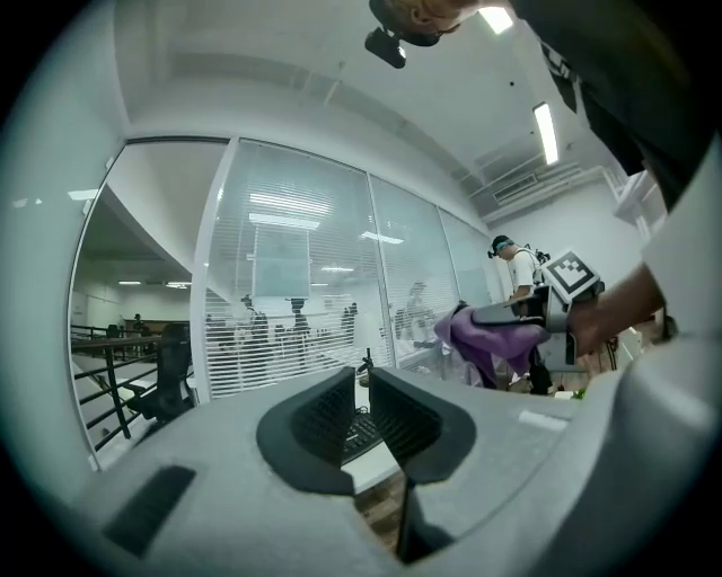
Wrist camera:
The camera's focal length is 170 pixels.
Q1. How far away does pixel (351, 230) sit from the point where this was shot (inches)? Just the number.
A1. 45.4

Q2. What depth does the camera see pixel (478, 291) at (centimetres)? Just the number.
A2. 217.8

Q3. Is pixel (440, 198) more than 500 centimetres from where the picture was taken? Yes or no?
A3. no

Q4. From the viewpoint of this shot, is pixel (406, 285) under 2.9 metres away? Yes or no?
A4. yes

